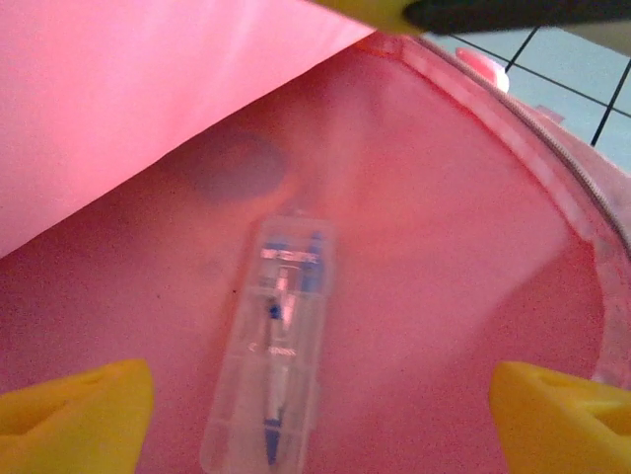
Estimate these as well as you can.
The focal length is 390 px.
is pixel <568, 119> behind pixel <533, 35> depth-wise
(Y/N) N
Tell me if pixel <564, 384> is nearer to the camera than 10 centimetres. (Y/N) Y
How far is pixel <535, 41> from me, looking through this camera? ~41.0 centimetres
Judging from the image, how far is pixel <564, 384> from pixel <568, 119>? ~36.0 centimetres
